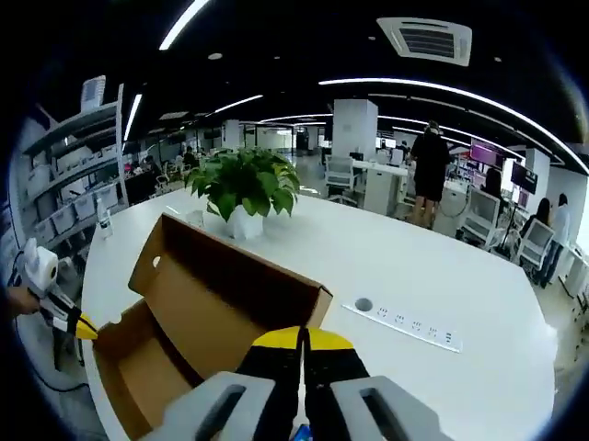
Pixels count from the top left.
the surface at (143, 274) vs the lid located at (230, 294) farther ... The surface at (143, 274)
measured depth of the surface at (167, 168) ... 445 centimeters
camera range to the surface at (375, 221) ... 82 centimeters
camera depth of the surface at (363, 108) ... 430 centimeters
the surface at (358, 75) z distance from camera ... 272 centimeters
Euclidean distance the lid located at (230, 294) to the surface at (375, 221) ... 75 centimeters
